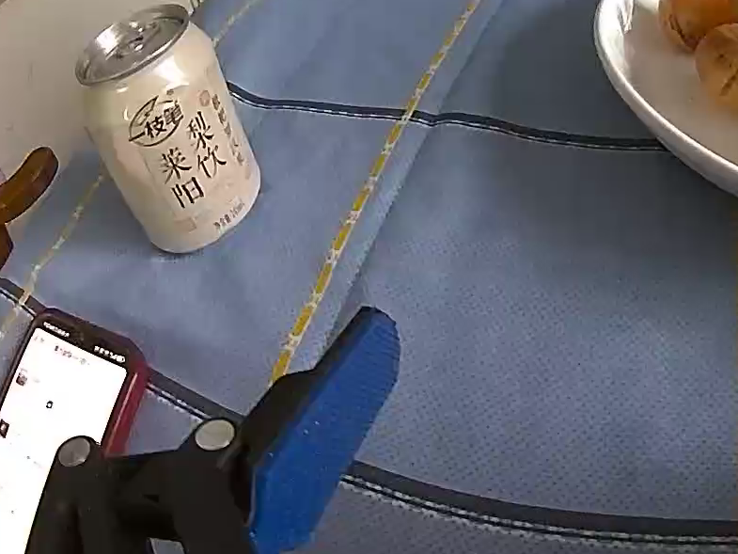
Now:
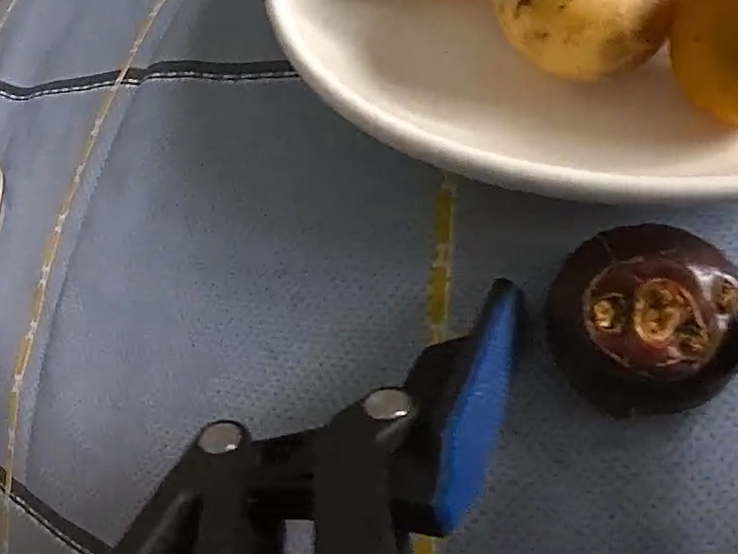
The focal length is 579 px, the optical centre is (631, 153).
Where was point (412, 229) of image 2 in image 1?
[720, 256]
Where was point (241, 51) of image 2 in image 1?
[541, 121]
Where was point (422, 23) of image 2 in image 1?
[706, 128]
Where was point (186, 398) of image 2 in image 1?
[536, 358]
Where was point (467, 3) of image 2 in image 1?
out of view
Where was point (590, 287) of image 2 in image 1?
out of view
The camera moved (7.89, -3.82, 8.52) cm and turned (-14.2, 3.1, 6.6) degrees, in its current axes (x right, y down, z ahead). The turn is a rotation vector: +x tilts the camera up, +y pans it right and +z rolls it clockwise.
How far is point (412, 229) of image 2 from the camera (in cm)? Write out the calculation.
In image 1: (720, 256)
Lens distortion: too large to triangulate
Depth by eye ≈ 13.8 cm
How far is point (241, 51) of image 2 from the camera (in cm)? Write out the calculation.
In image 1: (541, 121)
Lens distortion: too large to triangulate
Depth by eye ≈ 17.1 cm
